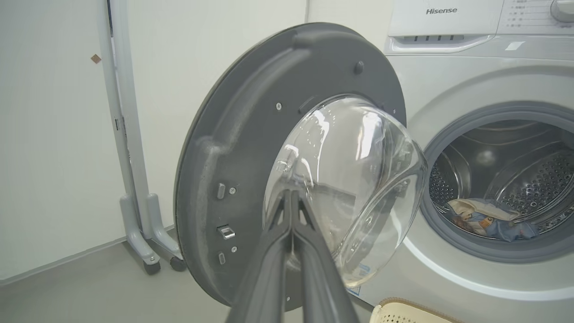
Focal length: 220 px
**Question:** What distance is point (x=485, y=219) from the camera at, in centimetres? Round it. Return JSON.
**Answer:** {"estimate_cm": 45}

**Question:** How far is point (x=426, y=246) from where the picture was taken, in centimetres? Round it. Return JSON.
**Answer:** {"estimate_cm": 47}

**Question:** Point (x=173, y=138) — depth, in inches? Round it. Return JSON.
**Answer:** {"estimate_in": 29}

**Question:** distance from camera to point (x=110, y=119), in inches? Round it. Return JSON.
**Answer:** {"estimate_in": 24}

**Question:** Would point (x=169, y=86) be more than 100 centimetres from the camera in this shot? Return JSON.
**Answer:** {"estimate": false}

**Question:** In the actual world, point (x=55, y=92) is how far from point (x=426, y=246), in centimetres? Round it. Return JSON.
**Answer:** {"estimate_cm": 94}

